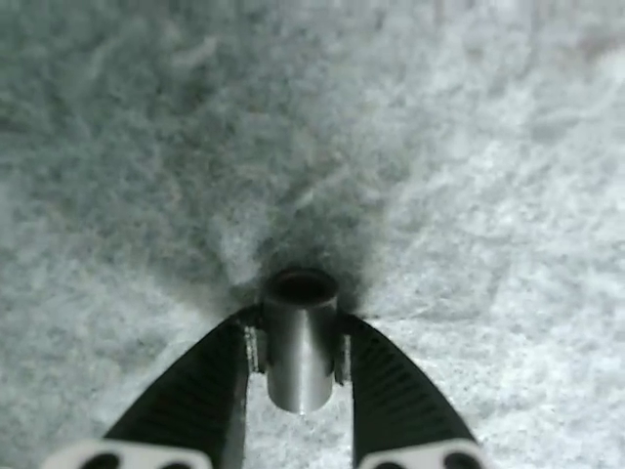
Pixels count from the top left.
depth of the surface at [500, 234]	13 cm
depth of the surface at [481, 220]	13 cm
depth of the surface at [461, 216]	13 cm
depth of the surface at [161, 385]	9 cm
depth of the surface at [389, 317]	15 cm
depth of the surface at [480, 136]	12 cm
